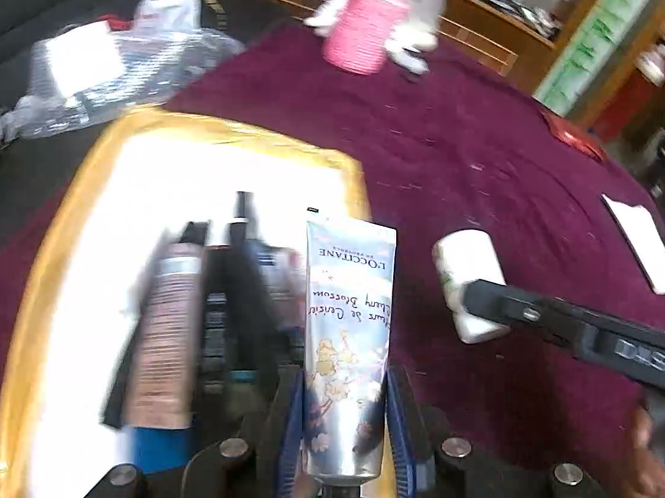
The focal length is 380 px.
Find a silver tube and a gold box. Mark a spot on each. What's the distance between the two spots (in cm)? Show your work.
Silver tube: at (348, 347), depth ≈ 11.2 cm
Gold box: at (43, 293), depth ≈ 14.8 cm
Offset in the image plane ≈ 15.8 cm
Depth offset = 14.8 − 11.2 = 3.6 cm
Straight-line distance = √(offset in the image plane² + depth offset²) = √(15.8² + 3.6²) = 16.2 cm
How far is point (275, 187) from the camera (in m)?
0.288
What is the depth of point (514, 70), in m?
1.096
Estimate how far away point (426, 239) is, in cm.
32.4
